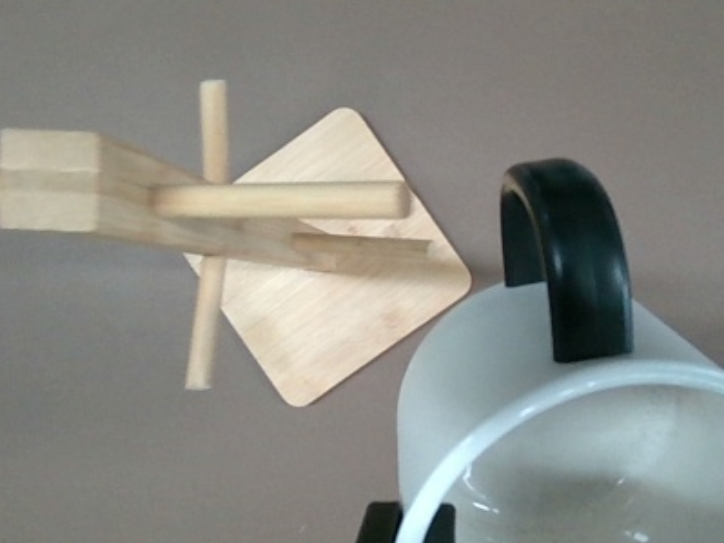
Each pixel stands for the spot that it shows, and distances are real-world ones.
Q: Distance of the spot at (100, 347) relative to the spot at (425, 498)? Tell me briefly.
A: It's about 45.9 cm.
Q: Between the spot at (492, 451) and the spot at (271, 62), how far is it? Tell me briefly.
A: About 39.7 cm.
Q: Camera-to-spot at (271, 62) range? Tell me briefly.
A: Estimated at 52.9 cm.
